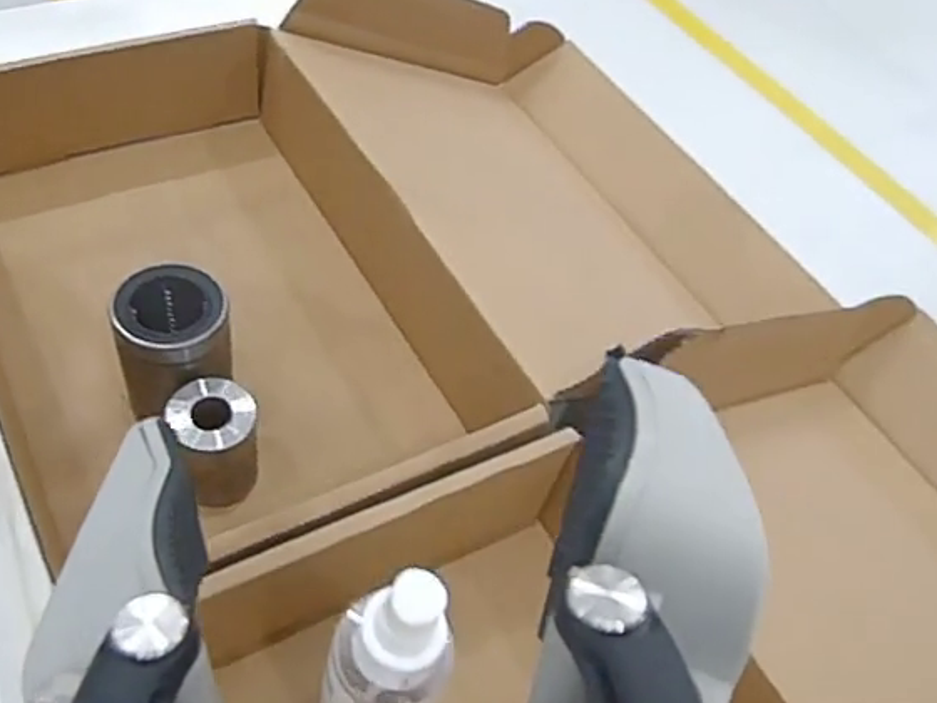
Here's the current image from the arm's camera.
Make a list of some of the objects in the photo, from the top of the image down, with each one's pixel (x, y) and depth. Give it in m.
1. dark metal cylinder: [169, 323]; 0.369 m
2. small silver metal cylinder: [211, 420]; 0.354 m

